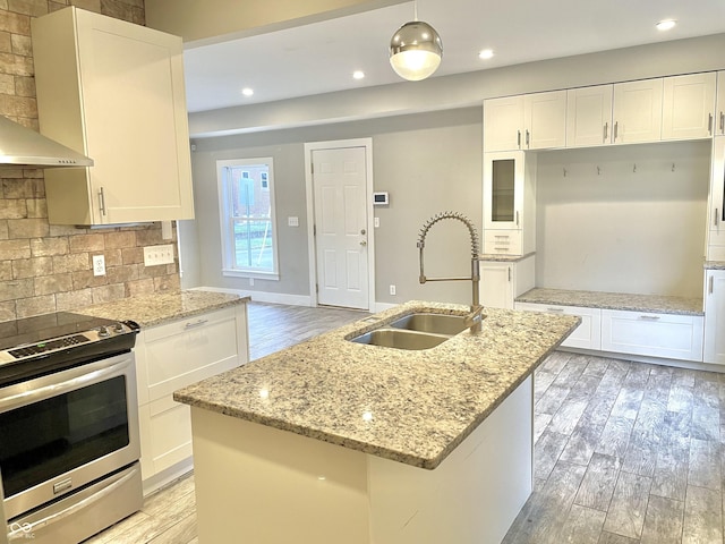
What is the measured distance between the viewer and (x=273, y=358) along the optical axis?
6.17ft

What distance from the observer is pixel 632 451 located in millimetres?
2980

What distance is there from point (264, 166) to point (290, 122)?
1.06m

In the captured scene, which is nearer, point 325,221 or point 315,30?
point 315,30

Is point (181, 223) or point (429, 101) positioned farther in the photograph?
point (181, 223)

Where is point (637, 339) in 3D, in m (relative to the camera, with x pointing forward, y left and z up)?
(4.43, -2.34, -0.57)

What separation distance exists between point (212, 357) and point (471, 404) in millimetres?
1861

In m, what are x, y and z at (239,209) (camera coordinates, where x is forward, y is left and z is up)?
(7.66, 1.81, 0.93)

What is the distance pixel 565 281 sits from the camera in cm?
526

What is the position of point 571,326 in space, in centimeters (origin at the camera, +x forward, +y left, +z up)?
(224, -90, -24)

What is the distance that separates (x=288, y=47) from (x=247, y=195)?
3592mm

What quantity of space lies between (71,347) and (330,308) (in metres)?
4.84

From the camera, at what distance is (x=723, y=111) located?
4.00 metres

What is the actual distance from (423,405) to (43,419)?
1.58 meters

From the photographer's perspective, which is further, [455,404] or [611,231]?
[611,231]

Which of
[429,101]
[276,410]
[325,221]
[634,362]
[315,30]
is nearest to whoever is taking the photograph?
[276,410]

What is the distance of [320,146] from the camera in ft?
21.8

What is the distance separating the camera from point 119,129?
265cm

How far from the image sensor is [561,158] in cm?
511

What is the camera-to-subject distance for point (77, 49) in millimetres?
2465

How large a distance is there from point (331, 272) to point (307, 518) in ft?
18.0

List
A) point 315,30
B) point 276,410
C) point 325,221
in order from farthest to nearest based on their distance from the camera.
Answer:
point 325,221 → point 315,30 → point 276,410

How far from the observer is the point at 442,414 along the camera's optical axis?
1.36 metres
